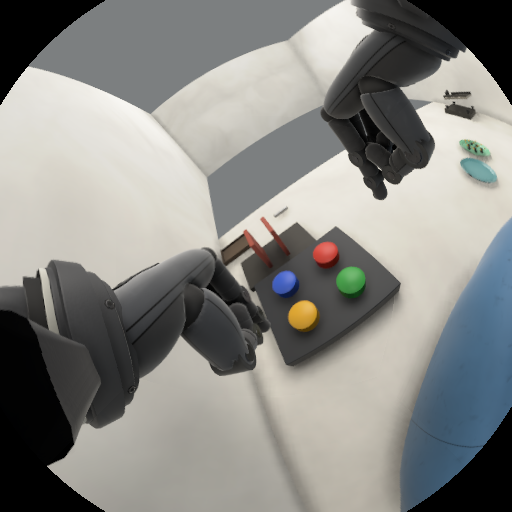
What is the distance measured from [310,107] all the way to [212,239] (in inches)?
91.78

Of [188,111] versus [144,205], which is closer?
[144,205]

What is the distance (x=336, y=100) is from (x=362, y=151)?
50 millimetres

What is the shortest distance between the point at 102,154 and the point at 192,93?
1.889m

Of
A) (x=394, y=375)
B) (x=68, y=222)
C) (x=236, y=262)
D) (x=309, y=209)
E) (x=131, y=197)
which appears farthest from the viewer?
(x=236, y=262)

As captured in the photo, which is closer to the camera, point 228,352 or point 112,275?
point 228,352

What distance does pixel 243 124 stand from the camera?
171.2 cm

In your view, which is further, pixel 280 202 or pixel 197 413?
pixel 280 202

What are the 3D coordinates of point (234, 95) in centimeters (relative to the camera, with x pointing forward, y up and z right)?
(146.1, 184.4, -24.7)

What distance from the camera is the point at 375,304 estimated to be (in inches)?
10.12

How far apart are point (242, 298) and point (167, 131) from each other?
222.1cm

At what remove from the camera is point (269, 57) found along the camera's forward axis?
119.2 centimetres

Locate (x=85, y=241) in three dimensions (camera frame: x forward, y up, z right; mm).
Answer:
(170, 20, -240)

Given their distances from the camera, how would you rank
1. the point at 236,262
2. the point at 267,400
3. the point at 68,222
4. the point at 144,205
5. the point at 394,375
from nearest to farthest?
1. the point at 68,222
2. the point at 394,375
3. the point at 267,400
4. the point at 144,205
5. the point at 236,262

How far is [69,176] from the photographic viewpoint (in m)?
0.167

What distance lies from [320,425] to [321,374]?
10.3 centimetres

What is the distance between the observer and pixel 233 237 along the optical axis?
72.3cm

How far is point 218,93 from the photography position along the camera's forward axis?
4.596ft

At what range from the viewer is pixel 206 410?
0.175 meters

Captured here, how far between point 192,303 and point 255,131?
2299mm

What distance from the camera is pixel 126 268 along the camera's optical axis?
227mm

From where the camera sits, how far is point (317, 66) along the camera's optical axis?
3.959 feet

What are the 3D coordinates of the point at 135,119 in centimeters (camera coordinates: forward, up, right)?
(70.4, 85.5, -75.5)
